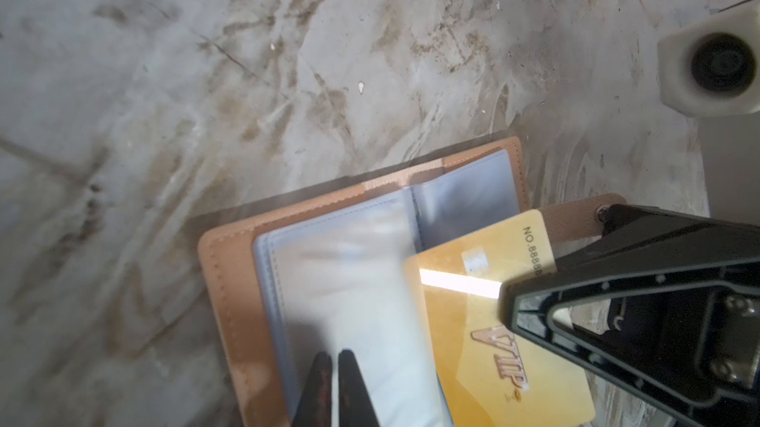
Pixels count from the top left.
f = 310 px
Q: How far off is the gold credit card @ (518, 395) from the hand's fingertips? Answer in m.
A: 0.080 m.
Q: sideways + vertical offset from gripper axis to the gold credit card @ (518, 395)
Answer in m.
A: Right 0.071 m, down 0.033 m.
